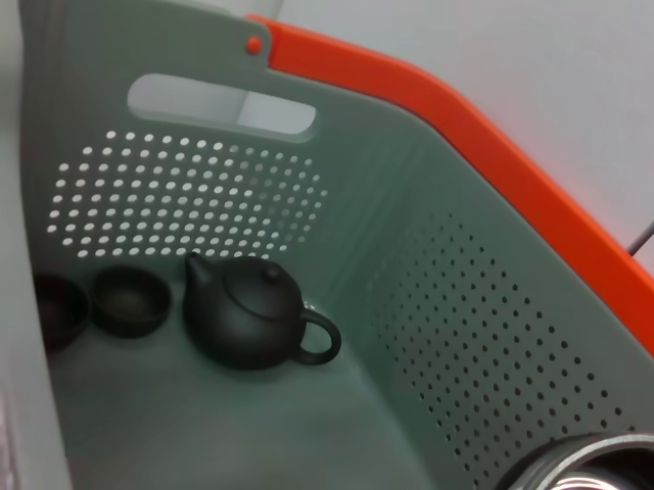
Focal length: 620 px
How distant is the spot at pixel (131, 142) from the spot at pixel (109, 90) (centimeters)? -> 3.4 cm
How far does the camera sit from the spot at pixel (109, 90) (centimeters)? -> 28.9 cm
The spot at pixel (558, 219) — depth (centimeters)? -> 31.5 cm
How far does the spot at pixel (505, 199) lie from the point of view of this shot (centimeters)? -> 33.6 cm
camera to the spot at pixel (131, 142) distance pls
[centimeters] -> 31.7 cm
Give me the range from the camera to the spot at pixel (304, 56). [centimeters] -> 32.1 cm
